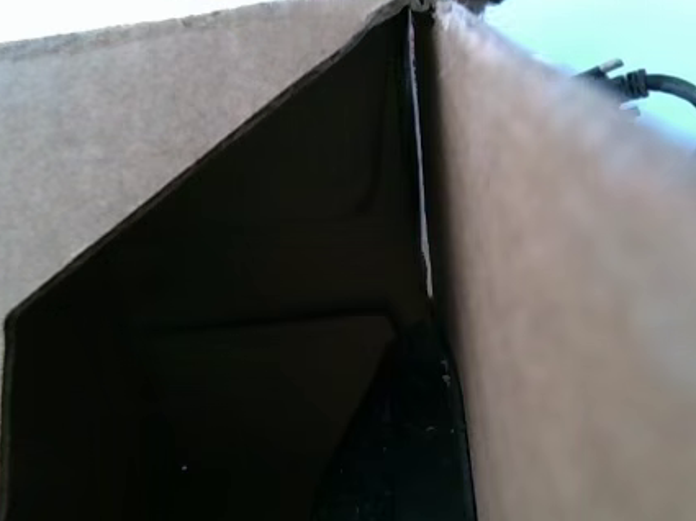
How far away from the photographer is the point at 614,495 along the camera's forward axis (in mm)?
59

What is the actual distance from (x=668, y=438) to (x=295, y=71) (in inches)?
1.66

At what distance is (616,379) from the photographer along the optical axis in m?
0.059

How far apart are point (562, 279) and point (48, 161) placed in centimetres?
5.2

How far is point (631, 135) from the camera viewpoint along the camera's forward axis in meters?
0.054

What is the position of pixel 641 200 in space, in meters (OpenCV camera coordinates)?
(0.021, -0.004, 0.045)

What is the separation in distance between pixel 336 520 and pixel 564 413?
27mm

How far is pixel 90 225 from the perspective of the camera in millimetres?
56

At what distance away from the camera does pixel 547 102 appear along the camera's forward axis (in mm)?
72

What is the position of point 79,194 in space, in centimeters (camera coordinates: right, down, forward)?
(-2.3, -0.6, 5.6)

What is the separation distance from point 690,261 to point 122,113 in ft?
0.152

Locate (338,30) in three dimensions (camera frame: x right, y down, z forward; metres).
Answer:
(-0.001, -0.021, 0.059)

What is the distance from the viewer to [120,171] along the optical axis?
56mm

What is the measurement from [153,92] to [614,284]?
42 mm

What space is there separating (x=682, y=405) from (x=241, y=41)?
4.6 centimetres

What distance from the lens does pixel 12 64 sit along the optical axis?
5.7 cm

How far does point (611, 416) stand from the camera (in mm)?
61

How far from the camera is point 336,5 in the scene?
59 mm
